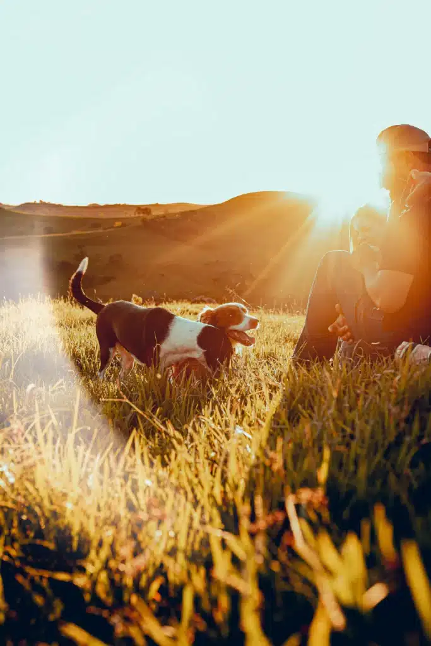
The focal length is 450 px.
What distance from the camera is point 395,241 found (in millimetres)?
2674

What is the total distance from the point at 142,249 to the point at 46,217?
28398 mm

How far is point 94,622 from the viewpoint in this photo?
1.09 meters

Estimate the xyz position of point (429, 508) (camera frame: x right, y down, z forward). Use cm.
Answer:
(62, 53, 129)

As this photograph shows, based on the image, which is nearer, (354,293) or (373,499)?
(373,499)

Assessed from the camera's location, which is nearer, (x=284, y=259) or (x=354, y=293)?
(x=354, y=293)

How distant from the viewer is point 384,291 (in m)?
2.78

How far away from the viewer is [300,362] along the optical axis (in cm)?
370

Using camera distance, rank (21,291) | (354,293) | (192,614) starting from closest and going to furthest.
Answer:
1. (192,614)
2. (354,293)
3. (21,291)

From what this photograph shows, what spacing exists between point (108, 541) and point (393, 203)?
2.75m

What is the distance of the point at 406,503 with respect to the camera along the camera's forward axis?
1.23 metres

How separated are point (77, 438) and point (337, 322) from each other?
7.51ft

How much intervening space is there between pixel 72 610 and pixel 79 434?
969 mm

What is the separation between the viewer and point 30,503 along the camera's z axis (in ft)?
4.61

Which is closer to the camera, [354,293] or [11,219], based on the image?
[354,293]

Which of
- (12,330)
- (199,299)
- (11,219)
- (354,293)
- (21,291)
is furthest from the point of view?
(11,219)

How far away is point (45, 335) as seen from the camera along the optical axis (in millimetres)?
5340

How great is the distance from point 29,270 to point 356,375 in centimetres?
4075

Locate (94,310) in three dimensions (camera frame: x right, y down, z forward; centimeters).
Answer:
(-156, -17, 579)

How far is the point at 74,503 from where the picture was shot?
4.38ft

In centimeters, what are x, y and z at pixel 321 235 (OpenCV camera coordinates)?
(989, -816, 4172)

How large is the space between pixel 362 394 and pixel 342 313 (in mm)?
1848

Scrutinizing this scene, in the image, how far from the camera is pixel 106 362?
4.92 metres
